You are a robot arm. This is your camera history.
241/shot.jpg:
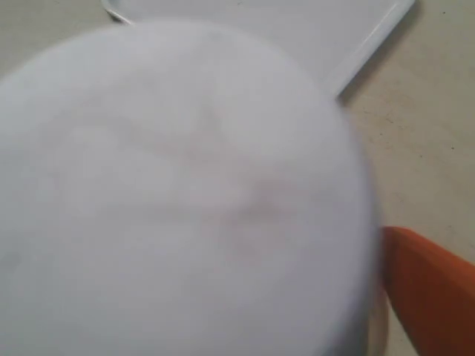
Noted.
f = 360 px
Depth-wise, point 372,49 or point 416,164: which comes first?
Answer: Point 416,164
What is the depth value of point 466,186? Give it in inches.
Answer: ~10.3 inches
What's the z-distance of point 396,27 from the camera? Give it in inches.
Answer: ~13.0 inches
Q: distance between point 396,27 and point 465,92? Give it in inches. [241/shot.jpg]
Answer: ~3.3 inches
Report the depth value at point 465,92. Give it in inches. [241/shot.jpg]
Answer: ~11.6 inches
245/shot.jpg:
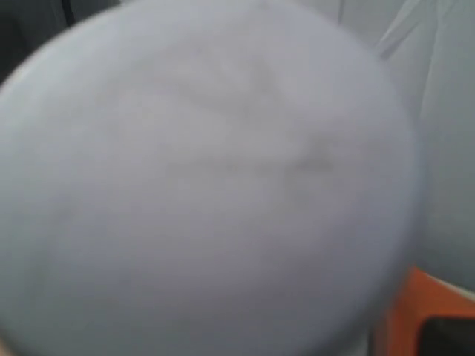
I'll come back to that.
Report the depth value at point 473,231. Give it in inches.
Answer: ~21.7 inches
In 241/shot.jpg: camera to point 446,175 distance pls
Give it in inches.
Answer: ~10.4 inches
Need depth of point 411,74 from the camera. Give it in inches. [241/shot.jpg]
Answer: ~12.1 inches
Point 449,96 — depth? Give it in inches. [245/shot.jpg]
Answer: ~19.2 inches
